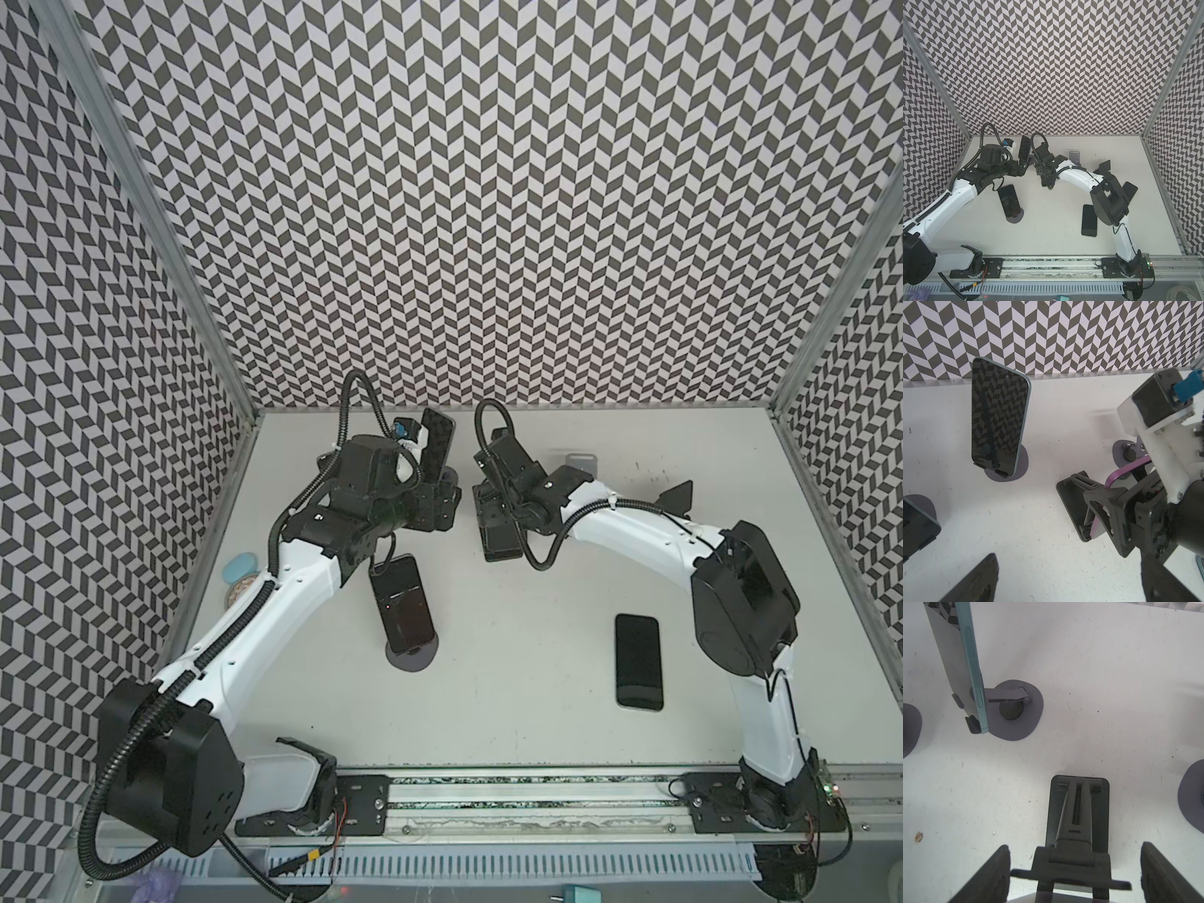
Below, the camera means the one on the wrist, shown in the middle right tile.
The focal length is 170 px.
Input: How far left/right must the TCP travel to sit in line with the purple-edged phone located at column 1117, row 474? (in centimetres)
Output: Right by 5.6 centimetres
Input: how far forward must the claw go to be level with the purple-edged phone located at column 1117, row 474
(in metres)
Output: About 0.094 metres
